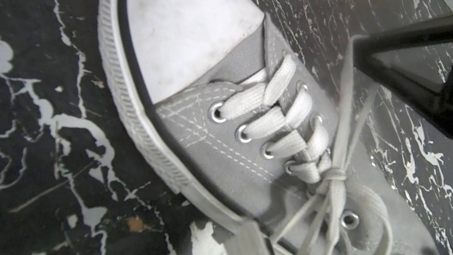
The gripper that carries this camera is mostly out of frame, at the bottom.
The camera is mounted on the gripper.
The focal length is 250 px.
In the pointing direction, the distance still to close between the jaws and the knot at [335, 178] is 1.4 in.
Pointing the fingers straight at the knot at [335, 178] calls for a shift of 1.6 in right and 0.1 in up.
